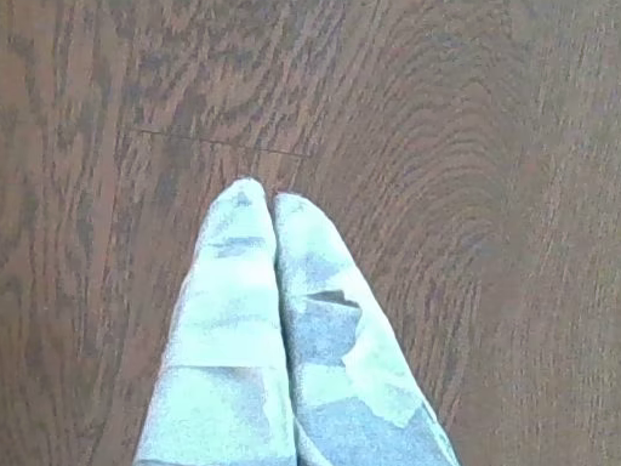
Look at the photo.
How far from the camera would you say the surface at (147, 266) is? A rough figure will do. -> It's about 0.54 m away.
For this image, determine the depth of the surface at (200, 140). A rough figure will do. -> About 0.53 m.
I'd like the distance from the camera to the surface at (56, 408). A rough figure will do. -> I'd estimate 0.54 m.
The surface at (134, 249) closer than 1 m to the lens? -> yes
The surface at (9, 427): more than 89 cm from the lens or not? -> no
